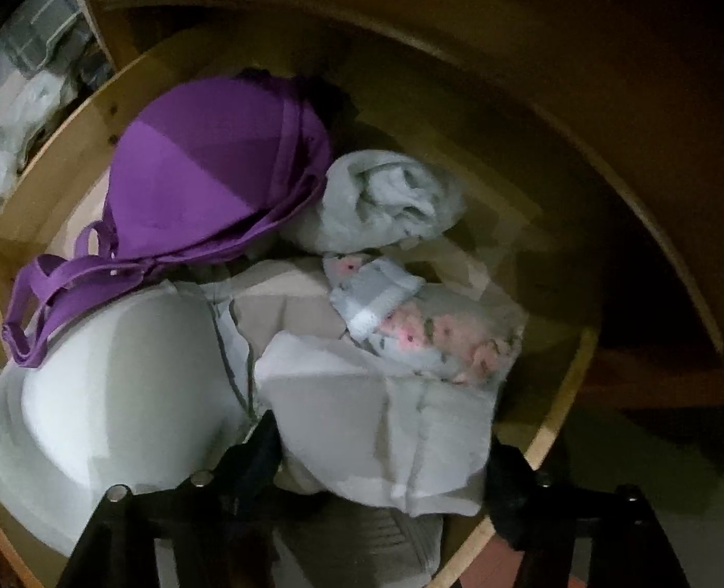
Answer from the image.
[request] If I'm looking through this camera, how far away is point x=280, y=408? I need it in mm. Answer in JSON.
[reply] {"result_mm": 102}
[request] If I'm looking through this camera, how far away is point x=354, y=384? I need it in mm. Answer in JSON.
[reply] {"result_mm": 100}
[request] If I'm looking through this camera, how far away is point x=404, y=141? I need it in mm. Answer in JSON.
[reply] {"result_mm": 211}
